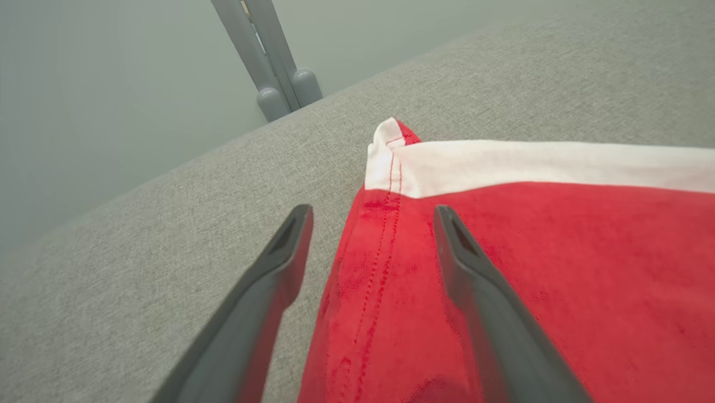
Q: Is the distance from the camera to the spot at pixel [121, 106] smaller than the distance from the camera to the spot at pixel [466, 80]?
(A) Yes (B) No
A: B
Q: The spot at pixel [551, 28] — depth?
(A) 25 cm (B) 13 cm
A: A
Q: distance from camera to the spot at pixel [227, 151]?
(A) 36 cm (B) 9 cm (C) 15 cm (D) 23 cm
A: D
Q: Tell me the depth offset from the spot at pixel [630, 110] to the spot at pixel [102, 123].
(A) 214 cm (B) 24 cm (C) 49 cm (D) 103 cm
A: B
